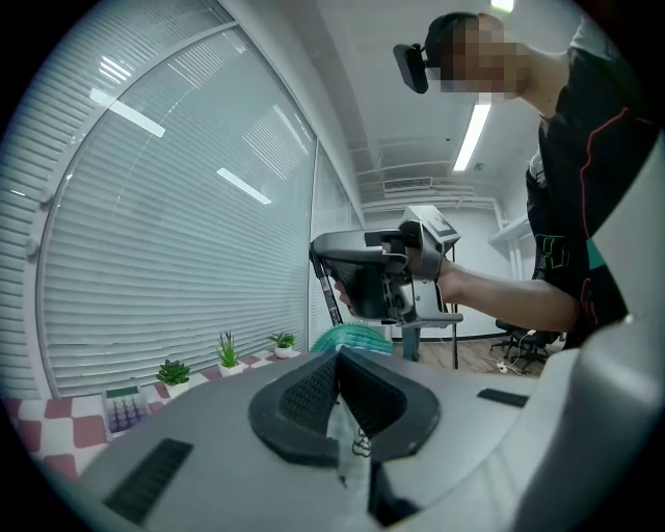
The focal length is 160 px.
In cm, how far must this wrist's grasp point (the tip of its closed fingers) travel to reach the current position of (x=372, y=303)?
8.3

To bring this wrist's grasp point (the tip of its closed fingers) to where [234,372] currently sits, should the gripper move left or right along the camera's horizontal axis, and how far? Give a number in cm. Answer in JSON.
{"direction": "left", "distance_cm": 26.5}

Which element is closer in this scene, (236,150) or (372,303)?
(372,303)

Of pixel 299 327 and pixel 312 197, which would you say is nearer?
pixel 299 327

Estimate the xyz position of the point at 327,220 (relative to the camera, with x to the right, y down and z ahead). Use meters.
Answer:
(-0.060, -0.404, 1.314)

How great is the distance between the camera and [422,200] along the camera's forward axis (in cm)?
253.6

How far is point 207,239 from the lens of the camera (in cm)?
40.3

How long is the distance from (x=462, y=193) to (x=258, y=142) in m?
3.355

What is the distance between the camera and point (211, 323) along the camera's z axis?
403mm

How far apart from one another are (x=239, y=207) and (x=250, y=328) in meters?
0.467

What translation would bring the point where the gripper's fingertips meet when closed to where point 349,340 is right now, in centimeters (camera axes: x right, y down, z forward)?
(0.3, -0.1, -0.4)

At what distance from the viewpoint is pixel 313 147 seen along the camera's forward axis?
106.9 cm

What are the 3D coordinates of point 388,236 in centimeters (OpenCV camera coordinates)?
(6.0, -3.6, 17.1)

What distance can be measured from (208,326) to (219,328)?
0.140 feet

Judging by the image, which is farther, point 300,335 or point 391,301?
point 300,335

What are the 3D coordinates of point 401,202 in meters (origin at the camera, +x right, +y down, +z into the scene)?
(1.233, -1.217, 2.654)

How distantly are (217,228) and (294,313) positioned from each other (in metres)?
0.565

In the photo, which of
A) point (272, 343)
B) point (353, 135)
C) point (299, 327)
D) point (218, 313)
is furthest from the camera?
point (353, 135)

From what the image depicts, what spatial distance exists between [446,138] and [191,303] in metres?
3.258

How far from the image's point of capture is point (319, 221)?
1.146 m

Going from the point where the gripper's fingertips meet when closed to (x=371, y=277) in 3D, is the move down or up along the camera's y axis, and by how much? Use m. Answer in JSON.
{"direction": "up", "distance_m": 0.041}

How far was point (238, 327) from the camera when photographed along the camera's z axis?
497 millimetres

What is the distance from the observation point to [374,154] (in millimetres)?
2223

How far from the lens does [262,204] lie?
0.621 m

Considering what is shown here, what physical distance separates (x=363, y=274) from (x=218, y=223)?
51.0 centimetres

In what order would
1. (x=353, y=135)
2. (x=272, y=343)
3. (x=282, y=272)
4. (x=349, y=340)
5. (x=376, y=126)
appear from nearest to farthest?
(x=349, y=340) < (x=272, y=343) < (x=282, y=272) < (x=376, y=126) < (x=353, y=135)

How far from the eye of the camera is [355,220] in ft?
8.119
